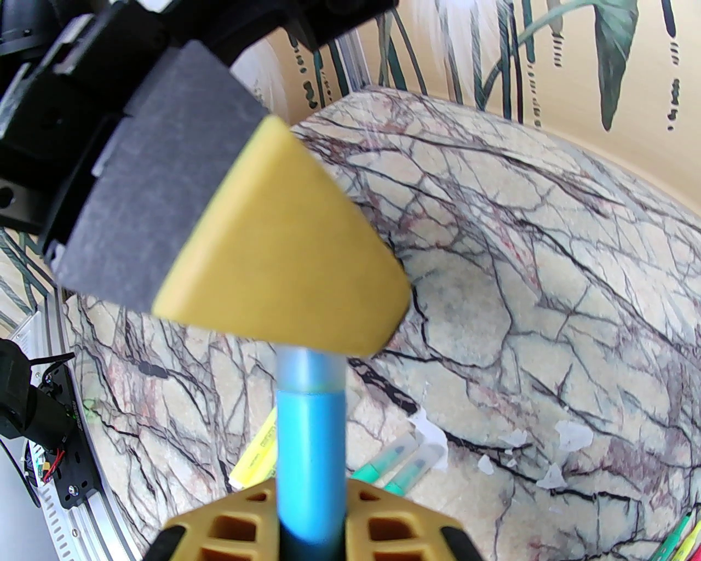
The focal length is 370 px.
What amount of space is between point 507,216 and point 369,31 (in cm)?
49.7

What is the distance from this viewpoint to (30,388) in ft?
0.95

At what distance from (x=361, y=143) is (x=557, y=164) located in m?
0.29

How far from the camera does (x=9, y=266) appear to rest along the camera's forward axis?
0.46 meters

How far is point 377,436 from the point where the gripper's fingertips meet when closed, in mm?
182

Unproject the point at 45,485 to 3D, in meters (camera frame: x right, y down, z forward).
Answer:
(-0.322, 0.240, 0.288)

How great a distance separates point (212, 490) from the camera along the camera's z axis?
25.8 centimetres

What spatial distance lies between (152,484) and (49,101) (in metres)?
0.32

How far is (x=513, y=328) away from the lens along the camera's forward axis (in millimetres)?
273

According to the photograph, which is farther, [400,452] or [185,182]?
[400,452]

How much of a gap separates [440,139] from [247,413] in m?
0.43

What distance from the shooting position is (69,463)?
292mm

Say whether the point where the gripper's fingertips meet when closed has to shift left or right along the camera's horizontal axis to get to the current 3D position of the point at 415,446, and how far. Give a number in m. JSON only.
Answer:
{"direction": "right", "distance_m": 0.070}

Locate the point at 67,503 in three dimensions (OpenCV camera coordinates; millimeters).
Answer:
(-265, 234, 262)

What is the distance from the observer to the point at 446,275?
327 millimetres

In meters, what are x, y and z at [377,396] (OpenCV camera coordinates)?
(0.048, 0.087, 0.276)

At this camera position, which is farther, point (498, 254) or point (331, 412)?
point (498, 254)

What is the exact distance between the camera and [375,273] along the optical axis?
0.197 ft

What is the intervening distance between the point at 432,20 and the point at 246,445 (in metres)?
0.65

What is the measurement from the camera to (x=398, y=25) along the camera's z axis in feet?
1.73

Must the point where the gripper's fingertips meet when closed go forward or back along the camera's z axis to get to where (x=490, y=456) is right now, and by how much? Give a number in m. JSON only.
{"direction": "forward", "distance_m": 0.127}

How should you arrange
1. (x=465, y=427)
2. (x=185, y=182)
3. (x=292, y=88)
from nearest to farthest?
(x=185, y=182) → (x=465, y=427) → (x=292, y=88)

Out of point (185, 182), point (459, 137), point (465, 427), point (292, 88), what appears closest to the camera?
point (185, 182)

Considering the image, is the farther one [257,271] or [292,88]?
[292,88]

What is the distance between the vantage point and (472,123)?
18.83 inches

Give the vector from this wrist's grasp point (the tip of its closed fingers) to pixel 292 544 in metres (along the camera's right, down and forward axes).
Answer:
(-0.007, 0.004, -0.029)

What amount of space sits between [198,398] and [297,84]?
0.60 metres
